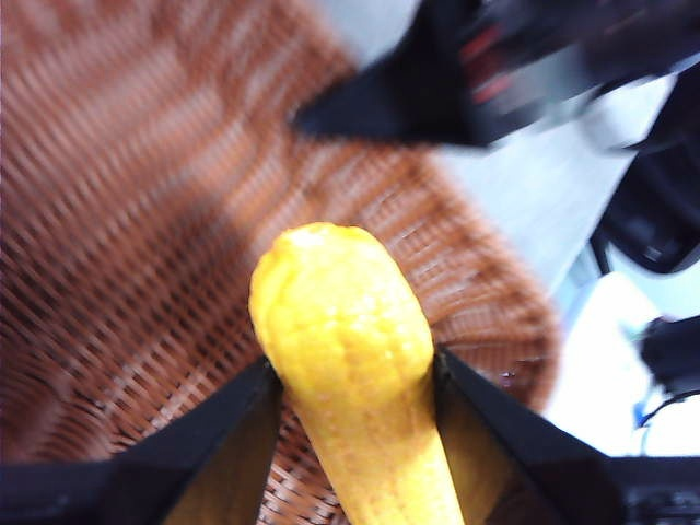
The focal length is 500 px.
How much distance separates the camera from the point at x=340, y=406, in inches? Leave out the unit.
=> 4.9
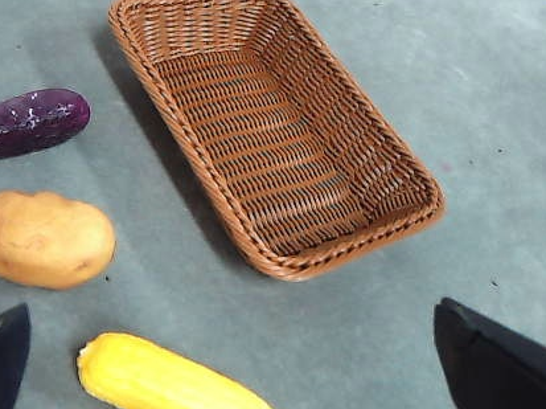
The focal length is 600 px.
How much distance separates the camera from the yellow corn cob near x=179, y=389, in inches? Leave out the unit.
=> 14.3
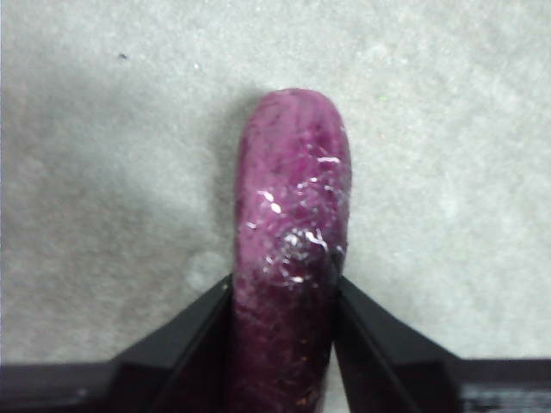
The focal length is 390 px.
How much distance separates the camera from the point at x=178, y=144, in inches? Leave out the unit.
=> 6.3
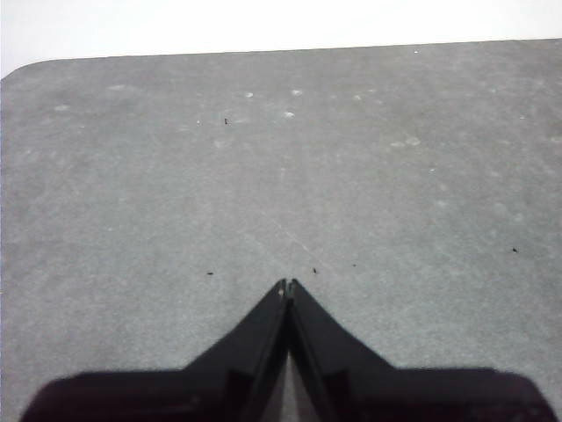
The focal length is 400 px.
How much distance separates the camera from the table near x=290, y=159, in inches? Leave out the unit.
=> 15.8
